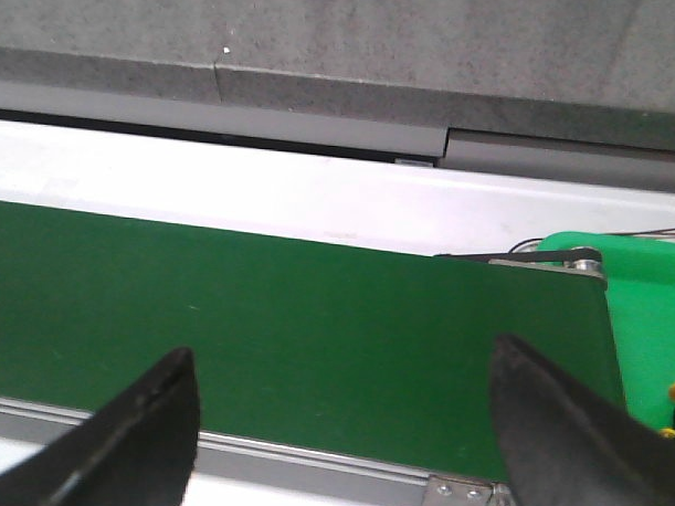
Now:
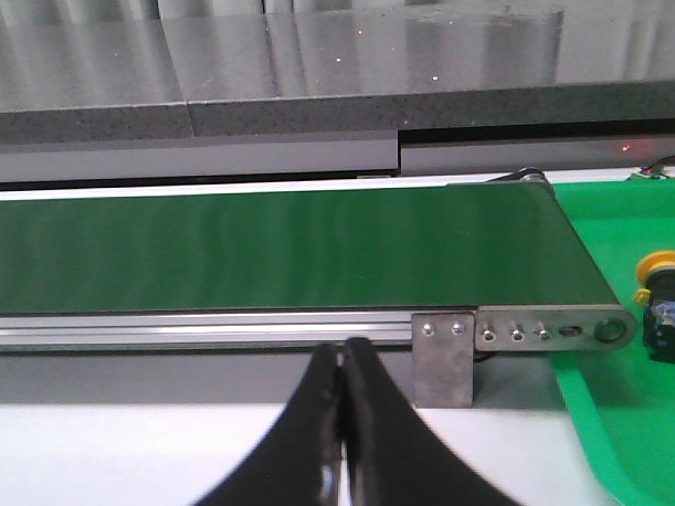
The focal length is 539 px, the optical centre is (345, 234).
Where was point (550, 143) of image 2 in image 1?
[620, 161]
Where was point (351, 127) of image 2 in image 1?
[397, 117]
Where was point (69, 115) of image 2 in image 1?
[81, 61]
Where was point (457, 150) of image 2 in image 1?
[513, 153]
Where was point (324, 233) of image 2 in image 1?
[351, 319]
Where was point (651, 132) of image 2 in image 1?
out of view
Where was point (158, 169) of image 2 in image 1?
[181, 121]
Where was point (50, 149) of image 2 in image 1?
[63, 85]
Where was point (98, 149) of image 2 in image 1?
[115, 92]
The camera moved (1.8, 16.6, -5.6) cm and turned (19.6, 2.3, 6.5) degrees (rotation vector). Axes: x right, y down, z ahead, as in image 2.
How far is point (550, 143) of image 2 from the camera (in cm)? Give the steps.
Same point in image 1: (620, 161)
Lens distortion: small
With the camera's turn undone = (620, 161) rotated by (-19.6, -2.3, -6.5) degrees = (595, 317)
Shift in y = 317 - 143 = 174 px
Pixels from centre = 317 - 234 = 83 px
Depth = (focal length × move down - pixels from centre × move ahead) / shift = (539 × 16.6 - 83 × (-5.6)) / 174 = (8947.4 - (-464.8)) / 174 = 9412.2 / 174 = 54.1 cm
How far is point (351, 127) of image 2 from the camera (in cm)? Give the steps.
Same point in image 1: (397, 117)
Lens distortion: small
With the camera's turn undone = (397, 117) rotated by (-19.6, -2.3, -6.5) degrees = (372, 299)
Shift in y = 299 - 127 = 172 px
Pixels from centre = 299 - 234 = 65 px
Depth = (focal length × move down - pixels from centre × move ahead) / shift = (539 × 16.6 - 65 × (-5.6)) / 172 = (8947.4 - (-364)) / 172 = 9311.4 / 172 = 54.1 cm
